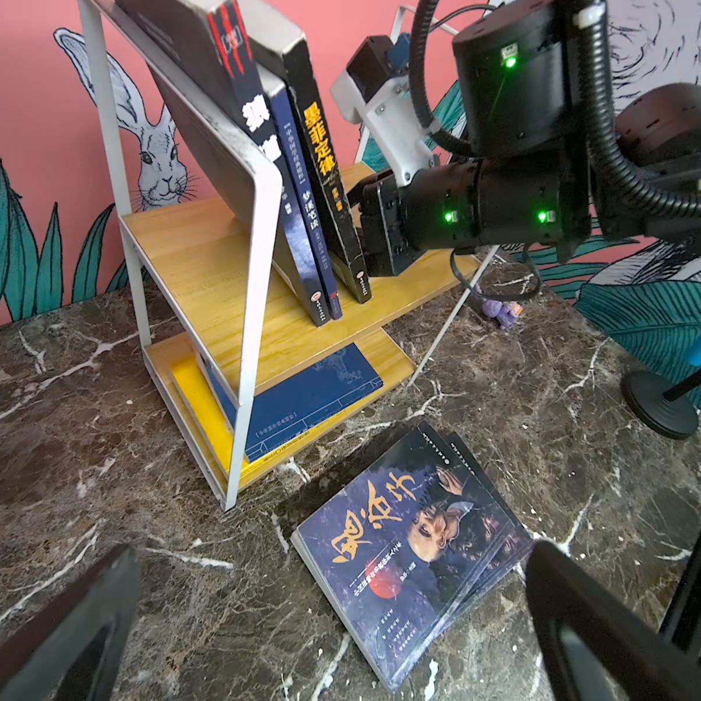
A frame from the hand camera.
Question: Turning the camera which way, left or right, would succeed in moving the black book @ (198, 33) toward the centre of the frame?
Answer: left

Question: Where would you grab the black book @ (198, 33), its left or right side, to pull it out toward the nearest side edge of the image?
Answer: left

